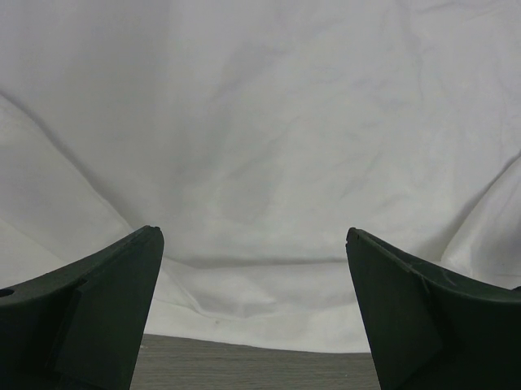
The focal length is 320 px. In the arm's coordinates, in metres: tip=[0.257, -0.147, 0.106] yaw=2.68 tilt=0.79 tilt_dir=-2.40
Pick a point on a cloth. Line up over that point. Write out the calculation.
Cloth: pixel (250, 127)
Spot straight below the gripper: (212, 204)
Error right in the image ≈ 0.028 m
Error up in the image ≈ 0.055 m
Image right, in the arm's axes = (cos(yaw), sin(yaw)) = (cos(2.68), sin(2.68)) = (-0.895, 0.445)
Image up, in the arm's axes = (-sin(yaw), cos(yaw)) = (-0.445, -0.895)
Move = error right × image right + error up × image up = 0.028 × (-0.895, 0.445) + 0.055 × (-0.445, -0.895) = (-0.050, -0.037) m
Target = tip + move = (0.257, -0.147) + (-0.050, -0.037) = (0.207, -0.184) m
Distance to move = √((-0.050)² + (-0.037)²) = 0.062 m
Lined up already (within 0.02 m)? 0.062 ≥ 0.02, so no
